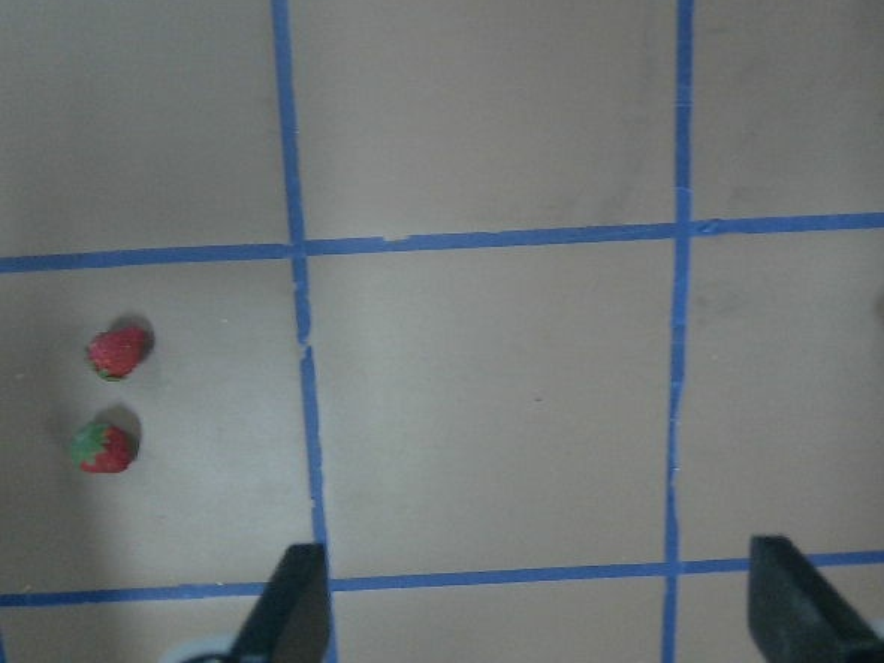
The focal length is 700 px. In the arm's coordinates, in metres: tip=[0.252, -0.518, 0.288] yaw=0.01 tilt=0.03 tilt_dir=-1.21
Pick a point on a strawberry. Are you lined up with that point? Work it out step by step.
Strawberry: pixel (100, 449)
Spot straight below the gripper: (500, 337)
Offset right in the picture ≈ -0.254 m
Offset up in the picture ≈ -0.061 m
Picture right, in the arm's axes = (cos(yaw), sin(yaw)) = (cos(0.01), sin(0.01)) = (1.000, 0.010)
Picture up, in the arm's axes = (-sin(yaw), cos(yaw)) = (-0.010, 1.000)
Move = offset right × picture right + offset up × picture up = -0.254 × (1.000, 0.010) + (-0.061) × (-0.010, 1.000) = (-0.253, -0.064) m
Goal = tip + move = (0.252, -0.518) + (-0.253, -0.064) = (-0.001, -0.582) m
Distance to move = √((-0.253)² + (-0.064)²) = 0.261 m
Lined up (within 0.02 m)? 0.261 ≥ 0.02, so no
